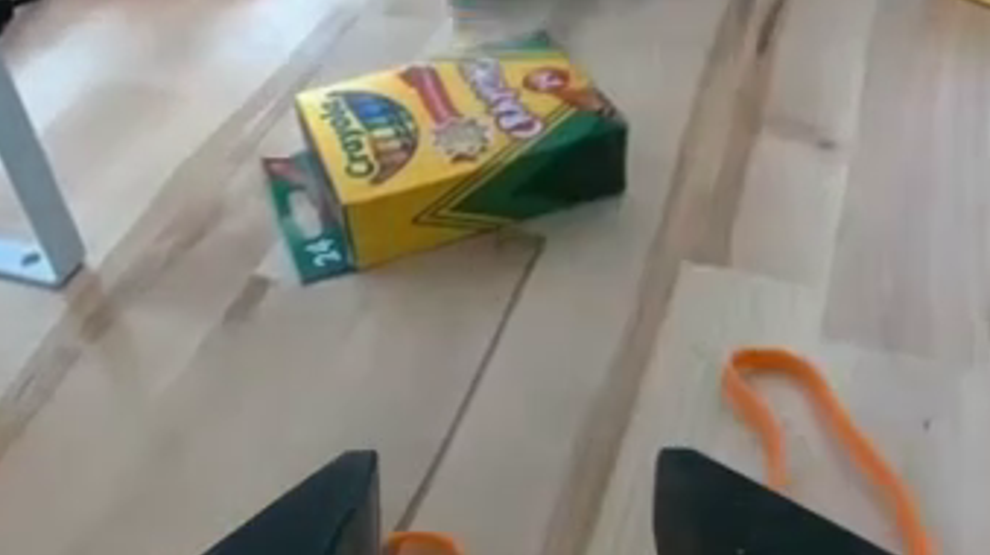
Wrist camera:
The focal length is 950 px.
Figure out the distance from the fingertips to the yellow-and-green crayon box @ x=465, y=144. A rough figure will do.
210 millimeters.
